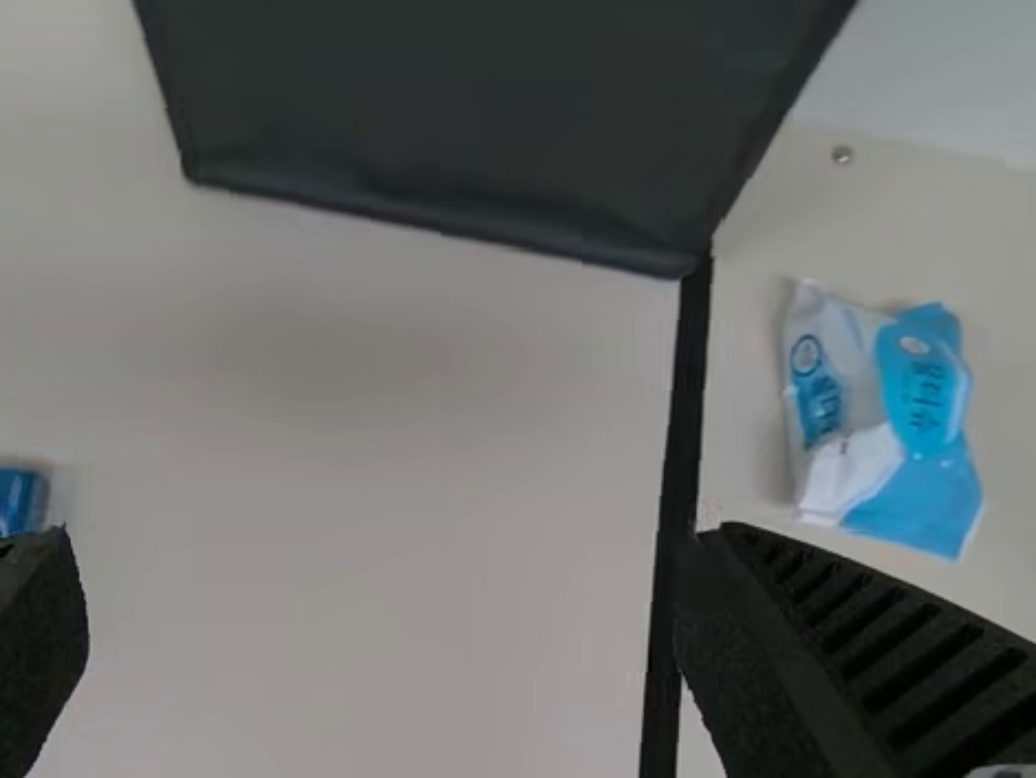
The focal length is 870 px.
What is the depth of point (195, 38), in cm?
39.9
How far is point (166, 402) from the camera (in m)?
0.446
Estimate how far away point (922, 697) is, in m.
0.077
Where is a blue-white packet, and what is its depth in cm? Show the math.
Position in the image: (878, 384)
Edges: (879, 313), (886, 538)
Span in pixels = √((886 - 879)² + (538 - 313)²) = 225 px
Physical span ≈ 11.4 cm
Distance from the camera = focal length · physical span / span in pixels = 870 · 11.4 / 225 = 44.1 cm
